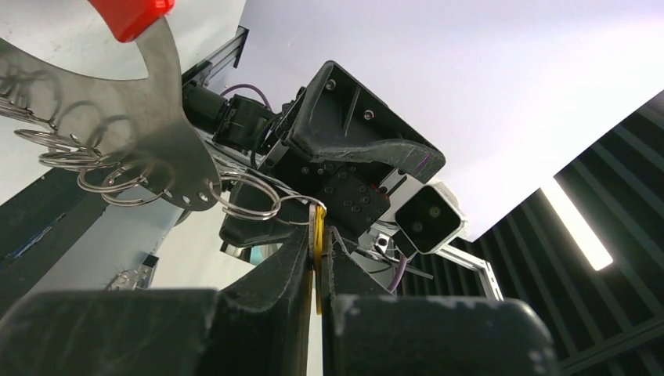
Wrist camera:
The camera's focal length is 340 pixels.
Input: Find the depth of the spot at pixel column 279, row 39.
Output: 29.5 in
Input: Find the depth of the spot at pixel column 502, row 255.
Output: 100.8 in
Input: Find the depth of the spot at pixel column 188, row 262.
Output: 105.5 in
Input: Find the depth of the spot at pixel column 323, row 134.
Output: 6.4 in
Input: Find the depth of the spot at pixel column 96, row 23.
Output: 9.8 in
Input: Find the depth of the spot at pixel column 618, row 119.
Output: 33.2 in
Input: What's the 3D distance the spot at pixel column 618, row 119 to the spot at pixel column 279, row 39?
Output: 33.8 in
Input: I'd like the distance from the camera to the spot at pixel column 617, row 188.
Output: 84.6 in
